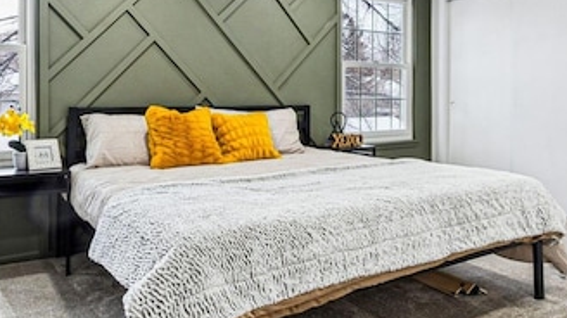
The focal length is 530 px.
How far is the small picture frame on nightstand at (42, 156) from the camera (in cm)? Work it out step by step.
Opposite edges: (25, 154), (61, 155)
Real span ≈ 21.9 cm
Span in the image = √((61 - 25)² + (155 - 154)²) = 36 px
Depth = focal length × real span / span in the image = 530 × 21.9 / 36 = 322.4 cm
